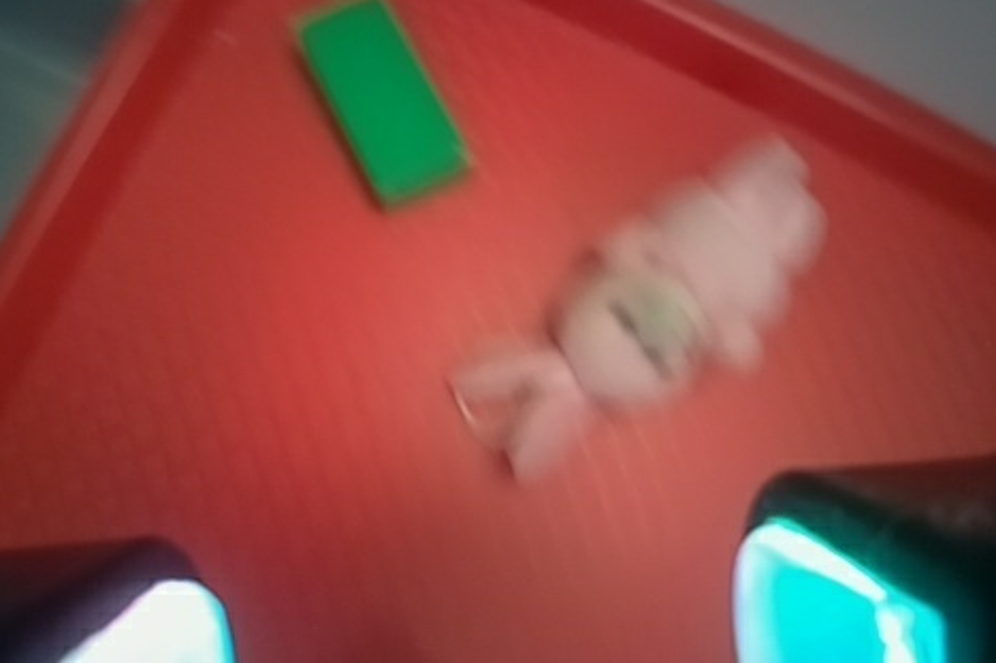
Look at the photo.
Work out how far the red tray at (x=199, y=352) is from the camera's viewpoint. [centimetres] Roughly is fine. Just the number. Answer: 20
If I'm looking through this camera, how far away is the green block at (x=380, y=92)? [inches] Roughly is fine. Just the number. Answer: 8
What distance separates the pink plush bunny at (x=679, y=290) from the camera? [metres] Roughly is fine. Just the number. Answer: 0.18
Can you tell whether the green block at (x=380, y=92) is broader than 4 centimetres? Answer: No.
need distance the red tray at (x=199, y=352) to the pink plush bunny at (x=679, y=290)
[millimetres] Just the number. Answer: 134
